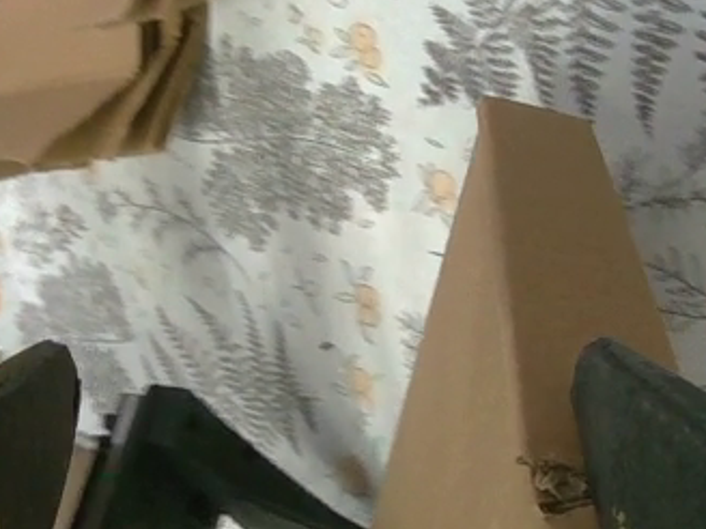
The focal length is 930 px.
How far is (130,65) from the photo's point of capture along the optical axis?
1.234 feet

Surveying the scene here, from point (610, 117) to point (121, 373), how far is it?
0.336 meters

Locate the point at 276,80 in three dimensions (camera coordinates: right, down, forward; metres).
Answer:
(-0.030, -0.072, 0.364)

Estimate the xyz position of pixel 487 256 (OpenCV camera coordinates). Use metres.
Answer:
(0.028, -0.002, 0.199)

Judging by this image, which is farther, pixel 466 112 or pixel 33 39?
pixel 33 39

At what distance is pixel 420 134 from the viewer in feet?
1.039

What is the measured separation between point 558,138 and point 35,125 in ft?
0.774

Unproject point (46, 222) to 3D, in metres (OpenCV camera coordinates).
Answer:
(-0.180, -0.025, 0.541)

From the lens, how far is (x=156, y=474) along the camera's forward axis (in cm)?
32.2

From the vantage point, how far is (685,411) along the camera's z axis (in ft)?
0.350

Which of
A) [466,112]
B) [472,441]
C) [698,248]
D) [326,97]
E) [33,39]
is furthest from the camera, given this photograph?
[33,39]

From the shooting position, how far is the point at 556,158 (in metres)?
0.229

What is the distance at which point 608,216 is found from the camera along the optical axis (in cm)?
21.2

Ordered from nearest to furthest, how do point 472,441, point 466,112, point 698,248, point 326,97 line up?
1. point 472,441
2. point 698,248
3. point 466,112
4. point 326,97

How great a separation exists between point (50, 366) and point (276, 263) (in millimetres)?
260

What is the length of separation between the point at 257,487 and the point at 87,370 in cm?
24.1

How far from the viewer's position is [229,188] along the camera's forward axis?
403mm

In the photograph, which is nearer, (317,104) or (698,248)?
(698,248)

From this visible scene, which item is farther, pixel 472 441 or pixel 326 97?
pixel 326 97

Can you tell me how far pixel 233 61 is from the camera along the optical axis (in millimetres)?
381

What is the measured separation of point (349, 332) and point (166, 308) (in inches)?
5.22

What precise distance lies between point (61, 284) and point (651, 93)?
38.9 cm

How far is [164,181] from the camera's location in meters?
0.438
